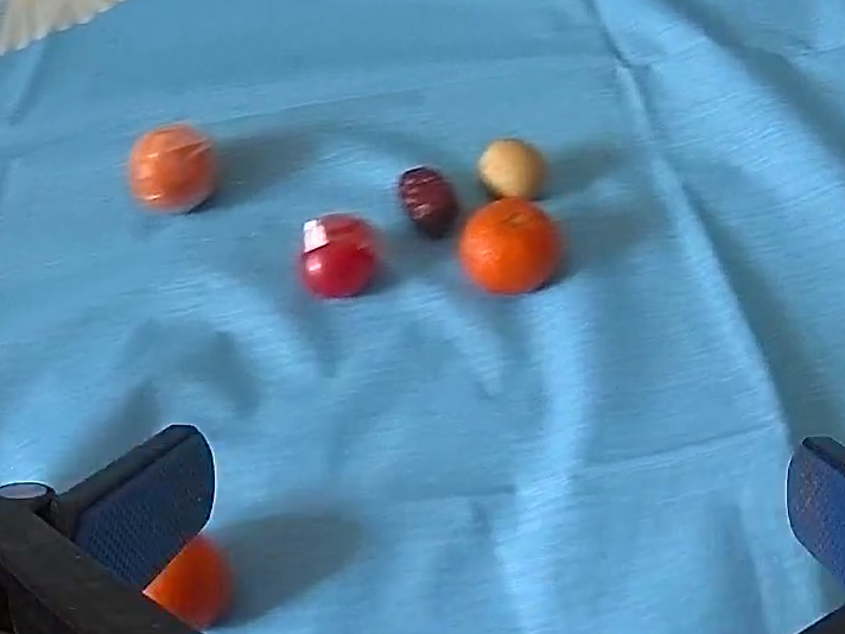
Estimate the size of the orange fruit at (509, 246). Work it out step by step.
True size ≈ 3.6 cm
Endpoints: (467, 272), (553, 221)
Size in the image = √((553 − 467)² + (272 − 221)²) = 100 px
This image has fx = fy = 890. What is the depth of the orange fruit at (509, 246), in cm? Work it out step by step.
Distance from the camera = focal length × true size ÷ size in the image = 890 × 3.6 ÷ 100 = 32.0 cm
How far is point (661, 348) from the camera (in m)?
0.301
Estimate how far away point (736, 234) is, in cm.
34.1
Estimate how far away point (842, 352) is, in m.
0.296
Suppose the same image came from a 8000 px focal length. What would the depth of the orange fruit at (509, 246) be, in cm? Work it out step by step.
Distance from the camera = focal length × true size ÷ size in the image = 8000 × 3.6 ÷ 100 = 288.0 cm
